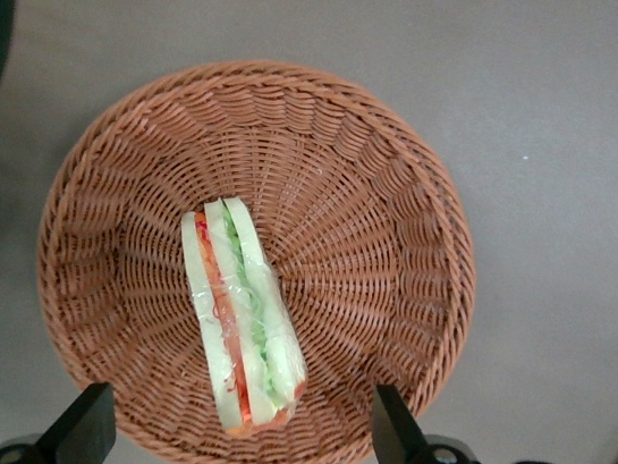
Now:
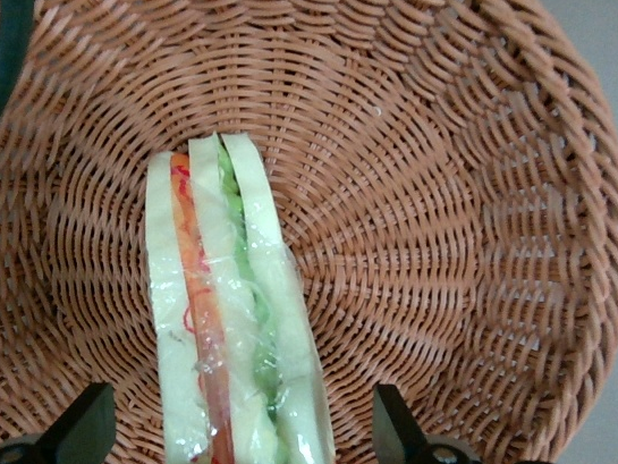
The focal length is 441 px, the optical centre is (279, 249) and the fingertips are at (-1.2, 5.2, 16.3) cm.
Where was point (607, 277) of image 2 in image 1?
[457, 264]
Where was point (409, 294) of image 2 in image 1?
[354, 284]
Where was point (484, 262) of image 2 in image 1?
[402, 259]
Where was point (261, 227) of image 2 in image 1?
[251, 255]
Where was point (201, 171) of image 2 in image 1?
[213, 224]
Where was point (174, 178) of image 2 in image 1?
[197, 229]
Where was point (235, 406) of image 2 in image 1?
[244, 353]
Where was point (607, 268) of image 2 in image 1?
[457, 259]
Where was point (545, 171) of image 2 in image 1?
[419, 204]
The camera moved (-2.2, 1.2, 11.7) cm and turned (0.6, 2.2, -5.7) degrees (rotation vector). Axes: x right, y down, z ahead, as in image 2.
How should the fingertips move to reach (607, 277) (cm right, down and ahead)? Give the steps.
In image 1: (457, 264)
Lens distortion: small
Corrected for the turn = (457, 264) rotated by (-0.6, -2.2, 5.7) degrees = (435, 285)
Disparity in x = 435 − 607 = -172 px
Pixels from centre = 435 − 279 = 156 px
Depth = (focal length × move right − pixels from centre × move ahead) / disparity = (441 × (-2.2) − 156 × 11.7) / (-172) = (-970.2 − 1825.2) / (-172) = -2795.4 / (-172) = 16.3 cm
Right of the camera = (x − centre x) × depth / focal length = (607 − 279) × 16.3 / 441 = 12.1 cm
Down from the camera = (y − centre y) × depth / focal length = (277 − 249) × 16.3 / 441 = 1.0 cm
Offset = (right, down, depth) − fingertips = (12.1, 1.0, 16.3) − (-1.2, 5.2, 16.3) = (13.3, -4.2, 0.0) cm
Would closing now pinch that exact spot? no
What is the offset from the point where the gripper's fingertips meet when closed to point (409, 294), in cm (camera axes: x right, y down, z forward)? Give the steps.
In image 1: (354, 284)
Lens distortion: small
Corrected for the turn = (354, 284) rotated by (-0.6, -2.2, 5.7) degrees = (333, 295)
Disparity in x = 333 − 409 = -76 px
Pixels from centre = 333 − 279 = 54 px
Depth = (focal length × move right − pixels from centre × move ahead) / disparity = (441 × (-2.2) − 54 × 11.7) / (-76) = (-970.2 − 631.8) / (-76) = -1602 / (-76) = 21.1 cm
Right of the camera = (x − centre x) × depth / focal length = (409 − 279) × 21.1 / 441 = 6.2 cm
Down from the camera = (y − centre y) × depth / focal length = (294 − 249) × 21.1 / 441 = 2.2 cm
Offset = (right, down, depth) − fingertips = (6.2, 2.2, 21.1) − (-1.2, 5.2, 16.3) = (7.4, -3.0, 4.8) cm
Would closing now pinch that exact spot? no
